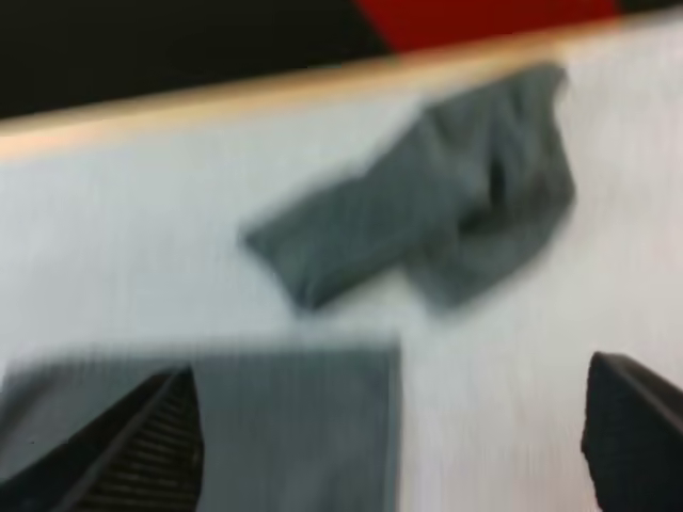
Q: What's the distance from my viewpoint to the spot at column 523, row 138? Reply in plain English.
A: 458 millimeters or so.
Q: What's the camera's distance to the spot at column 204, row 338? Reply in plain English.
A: Looks like 466 millimeters.
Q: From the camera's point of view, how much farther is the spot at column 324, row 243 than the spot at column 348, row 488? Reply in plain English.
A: Around 72 millimeters, I think.
